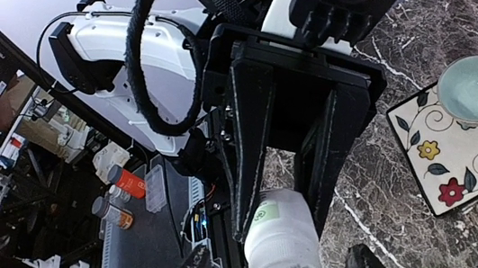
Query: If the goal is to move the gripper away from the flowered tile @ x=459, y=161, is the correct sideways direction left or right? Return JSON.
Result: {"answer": "left"}
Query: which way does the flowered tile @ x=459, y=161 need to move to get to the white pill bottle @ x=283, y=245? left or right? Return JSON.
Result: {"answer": "left"}
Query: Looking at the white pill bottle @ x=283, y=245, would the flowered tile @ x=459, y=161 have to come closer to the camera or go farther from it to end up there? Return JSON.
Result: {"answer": "closer"}
